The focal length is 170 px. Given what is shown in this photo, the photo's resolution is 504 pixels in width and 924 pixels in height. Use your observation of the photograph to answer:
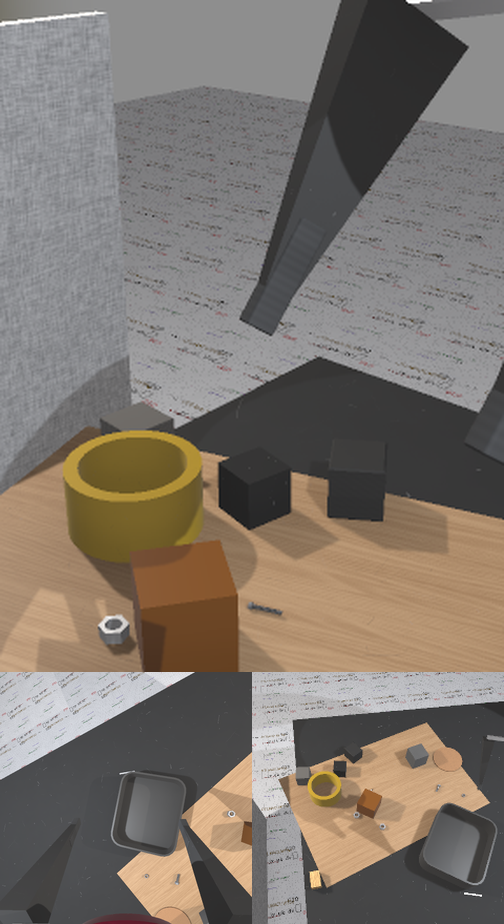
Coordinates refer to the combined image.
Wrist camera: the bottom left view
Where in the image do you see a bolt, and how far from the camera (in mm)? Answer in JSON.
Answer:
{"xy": [177, 879], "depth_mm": 452}

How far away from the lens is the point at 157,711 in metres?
0.503

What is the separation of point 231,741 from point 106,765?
1.171 ft

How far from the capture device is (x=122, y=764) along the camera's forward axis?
20.10 inches

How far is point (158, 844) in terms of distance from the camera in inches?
18.54

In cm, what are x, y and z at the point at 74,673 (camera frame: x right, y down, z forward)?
(-44.6, -106.8, 145.7)

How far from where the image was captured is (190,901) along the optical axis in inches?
17.67

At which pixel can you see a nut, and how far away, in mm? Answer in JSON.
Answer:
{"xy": [233, 813], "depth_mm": 441}

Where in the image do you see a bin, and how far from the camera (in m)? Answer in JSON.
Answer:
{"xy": [148, 813], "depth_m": 0.482}

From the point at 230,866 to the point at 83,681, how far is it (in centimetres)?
166.1

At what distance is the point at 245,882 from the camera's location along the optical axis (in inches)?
16.90

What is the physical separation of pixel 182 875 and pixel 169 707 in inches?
18.85

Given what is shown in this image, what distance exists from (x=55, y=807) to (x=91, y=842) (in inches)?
6.35

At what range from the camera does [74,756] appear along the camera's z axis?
541 mm

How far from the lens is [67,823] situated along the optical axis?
528 millimetres

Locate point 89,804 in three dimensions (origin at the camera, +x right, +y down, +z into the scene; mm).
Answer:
(-113, 22, 520)

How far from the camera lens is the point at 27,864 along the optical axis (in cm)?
54.2
